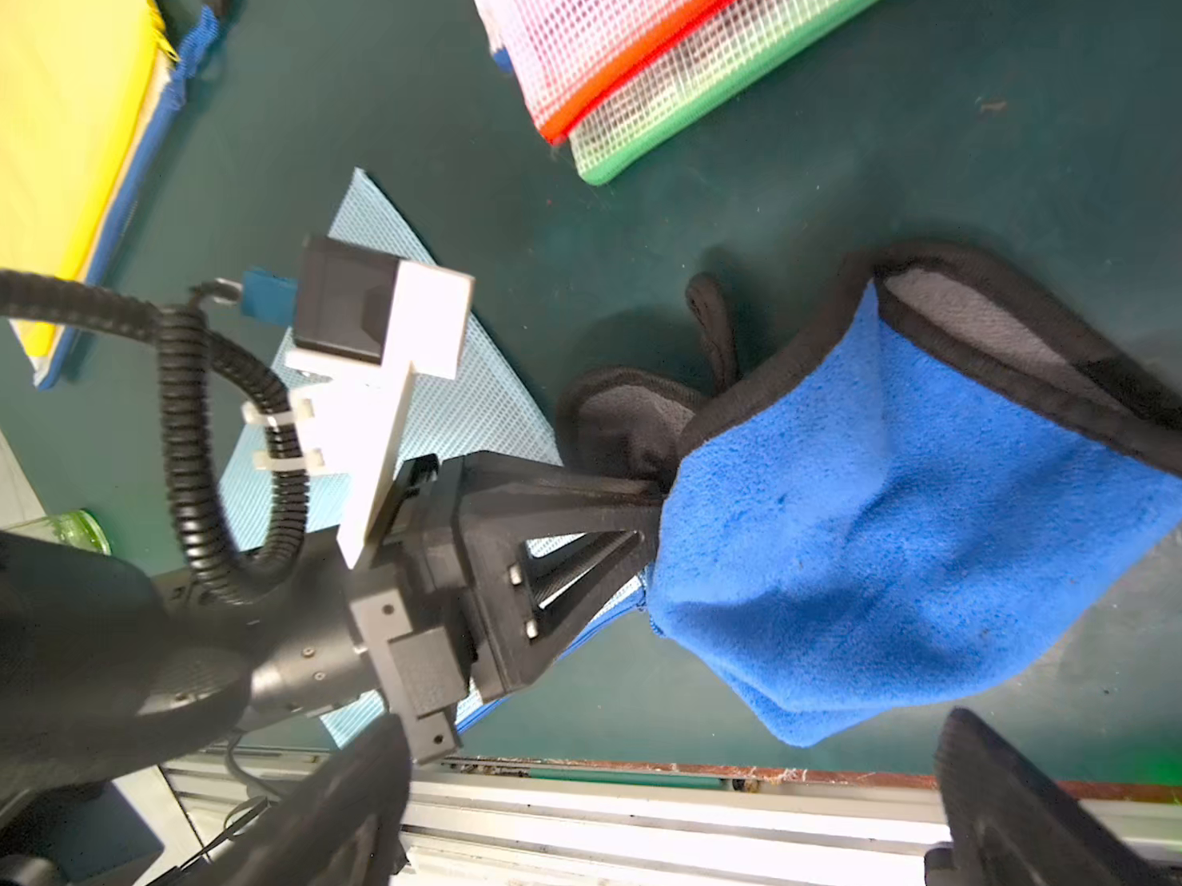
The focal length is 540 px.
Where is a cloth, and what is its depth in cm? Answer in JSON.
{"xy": [877, 552], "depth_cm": 18.8}
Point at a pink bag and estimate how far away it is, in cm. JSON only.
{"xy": [595, 29], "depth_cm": 19.1}
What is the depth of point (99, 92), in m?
0.34
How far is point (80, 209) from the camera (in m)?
0.38
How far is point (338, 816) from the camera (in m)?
0.07
